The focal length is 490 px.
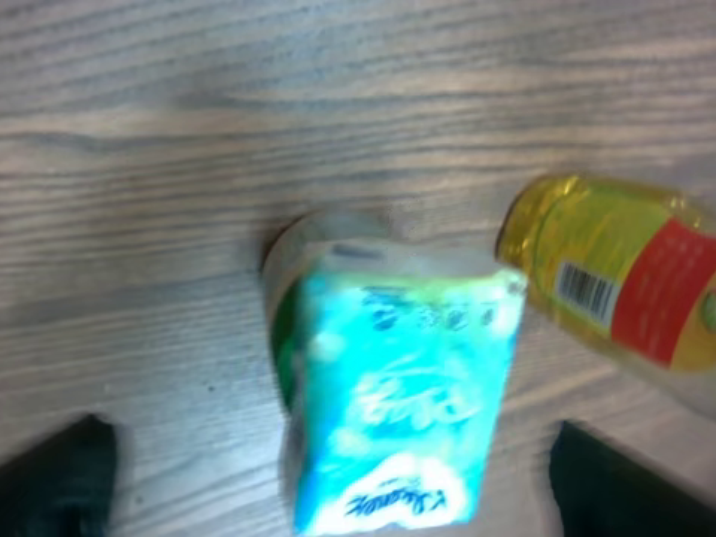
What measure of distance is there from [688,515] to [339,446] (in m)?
0.067

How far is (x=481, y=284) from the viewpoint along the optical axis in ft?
0.361

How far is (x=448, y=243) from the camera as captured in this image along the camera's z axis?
23.0 cm

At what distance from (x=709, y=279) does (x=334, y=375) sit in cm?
11.4

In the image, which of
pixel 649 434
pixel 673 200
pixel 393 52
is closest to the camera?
pixel 673 200

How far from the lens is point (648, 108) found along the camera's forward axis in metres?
0.232

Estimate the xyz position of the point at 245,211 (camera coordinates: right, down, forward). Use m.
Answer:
(-0.048, -0.024, 0.203)

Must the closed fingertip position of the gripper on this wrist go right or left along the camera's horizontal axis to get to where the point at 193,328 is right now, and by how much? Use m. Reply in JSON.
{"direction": "left", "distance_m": 0.067}

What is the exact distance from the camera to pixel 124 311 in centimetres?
20.4

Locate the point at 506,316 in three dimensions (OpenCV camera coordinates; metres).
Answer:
(0.033, 0.011, 0.112)

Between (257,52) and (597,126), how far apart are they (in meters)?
0.156

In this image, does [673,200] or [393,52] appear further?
[393,52]

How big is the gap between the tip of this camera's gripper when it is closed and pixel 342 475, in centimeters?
2.2

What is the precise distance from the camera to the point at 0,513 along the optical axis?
5.9 centimetres

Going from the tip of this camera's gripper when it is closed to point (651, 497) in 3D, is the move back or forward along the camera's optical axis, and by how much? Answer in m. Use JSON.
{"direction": "back", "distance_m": 0.028}

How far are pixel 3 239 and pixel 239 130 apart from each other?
0.104 meters

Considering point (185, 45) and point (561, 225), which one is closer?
point (185, 45)

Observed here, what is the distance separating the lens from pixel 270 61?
18.7 centimetres

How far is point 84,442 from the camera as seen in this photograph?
79 mm

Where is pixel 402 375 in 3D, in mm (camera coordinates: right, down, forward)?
(9, 23, 105)

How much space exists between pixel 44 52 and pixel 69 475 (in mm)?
160

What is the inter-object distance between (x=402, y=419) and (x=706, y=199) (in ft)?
0.760

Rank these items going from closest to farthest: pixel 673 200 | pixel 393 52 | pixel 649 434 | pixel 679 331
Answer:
pixel 679 331, pixel 673 200, pixel 393 52, pixel 649 434

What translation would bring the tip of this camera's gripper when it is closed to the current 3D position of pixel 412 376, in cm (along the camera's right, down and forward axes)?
(1.9, -1.1, 1.1)

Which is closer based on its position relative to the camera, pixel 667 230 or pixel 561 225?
pixel 667 230

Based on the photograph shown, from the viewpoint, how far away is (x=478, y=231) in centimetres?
23.2

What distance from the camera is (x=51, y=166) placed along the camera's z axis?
179mm
